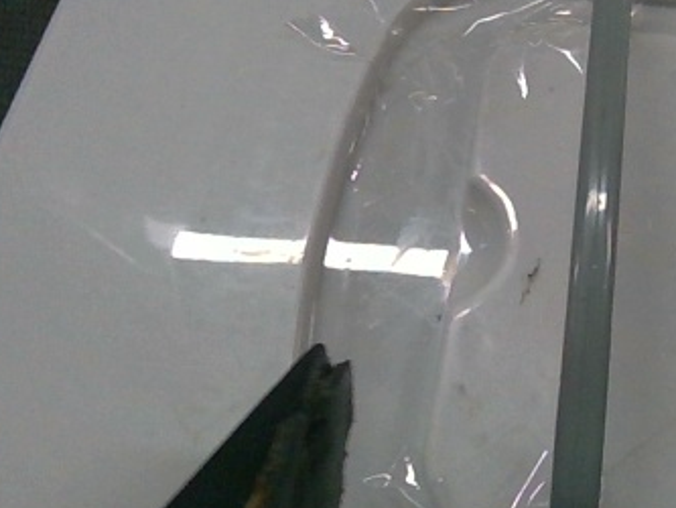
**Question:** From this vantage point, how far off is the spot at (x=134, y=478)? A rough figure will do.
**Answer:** 13 cm.

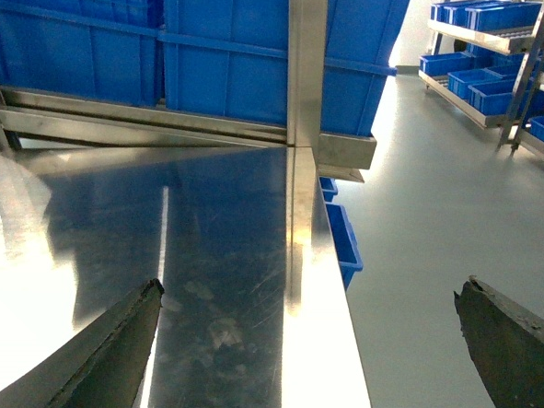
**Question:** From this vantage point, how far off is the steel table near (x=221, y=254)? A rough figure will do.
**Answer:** 45 cm.

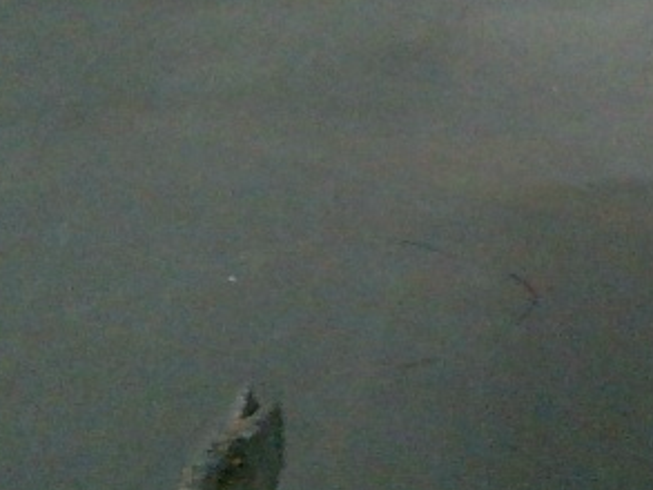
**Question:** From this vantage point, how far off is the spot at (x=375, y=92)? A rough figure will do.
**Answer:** 72 cm.

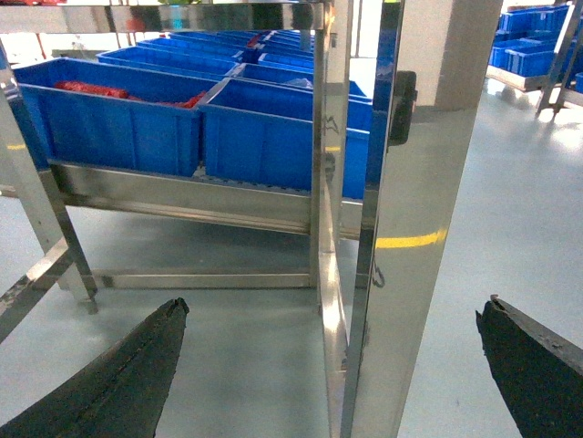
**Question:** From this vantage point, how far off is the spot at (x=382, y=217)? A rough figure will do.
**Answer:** 19 cm.

